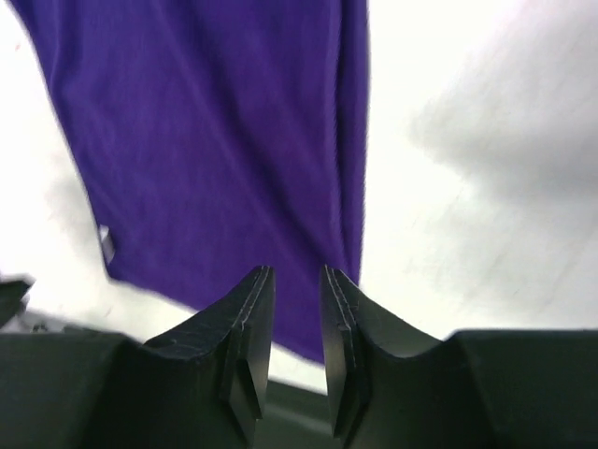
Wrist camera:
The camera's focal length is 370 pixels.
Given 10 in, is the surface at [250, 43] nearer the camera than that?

Yep.

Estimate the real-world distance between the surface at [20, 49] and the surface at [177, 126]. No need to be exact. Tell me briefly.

My estimate is 8 in.

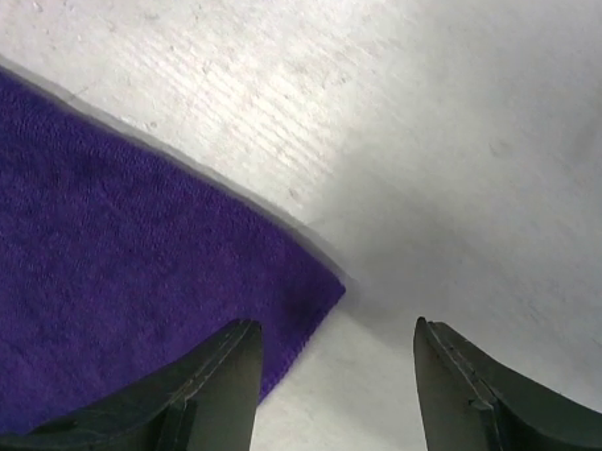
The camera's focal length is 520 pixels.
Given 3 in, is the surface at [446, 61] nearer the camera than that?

Nope.

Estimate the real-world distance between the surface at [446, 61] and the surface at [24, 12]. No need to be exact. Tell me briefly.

My estimate is 5 in.

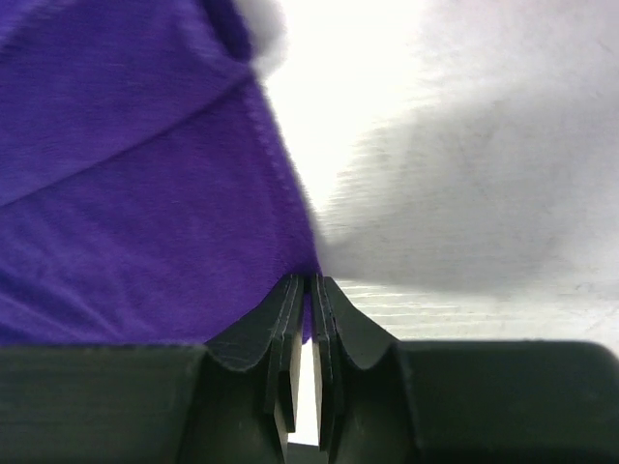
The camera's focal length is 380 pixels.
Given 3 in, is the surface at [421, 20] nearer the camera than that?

Nope.

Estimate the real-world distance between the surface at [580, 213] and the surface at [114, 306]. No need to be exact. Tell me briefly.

My estimate is 8 in.

